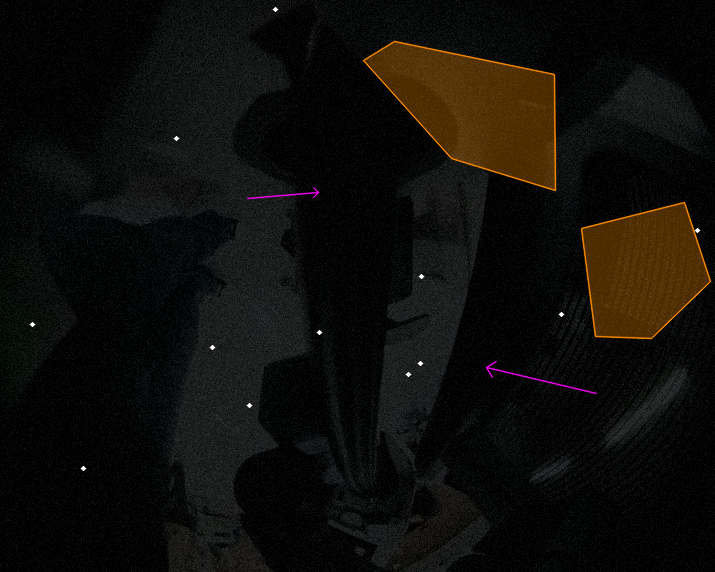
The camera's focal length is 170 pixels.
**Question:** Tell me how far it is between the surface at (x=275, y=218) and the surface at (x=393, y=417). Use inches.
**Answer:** The Euclidean distance from the surface at (x=275, y=218) to the surface at (x=393, y=417) measures 118.8 inches.

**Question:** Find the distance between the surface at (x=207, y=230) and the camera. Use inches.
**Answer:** From the viewpoint of this photo, the surface at (x=207, y=230) is 22.2 inches away.

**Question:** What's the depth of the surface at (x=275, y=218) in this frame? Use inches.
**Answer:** Relative to the camera, the surface at (x=275, y=218) sits at a depth of 35.6 inches.

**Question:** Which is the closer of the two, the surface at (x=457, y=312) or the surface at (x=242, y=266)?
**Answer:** Of the surface at (x=457, y=312) and the surface at (x=242, y=266), the lower depth value goes to the surface at (x=242, y=266).

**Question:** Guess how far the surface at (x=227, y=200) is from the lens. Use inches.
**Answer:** The surface at (x=227, y=200) appears at a camera distance of 29.6 inches.

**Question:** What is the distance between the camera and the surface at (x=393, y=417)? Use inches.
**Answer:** From the look of it, the surface at (x=393, y=417) is 88.7 inches from the camera.

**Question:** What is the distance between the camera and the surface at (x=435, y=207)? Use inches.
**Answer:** The surface at (x=435, y=207) has a depth from the camera of 39.3 inches.

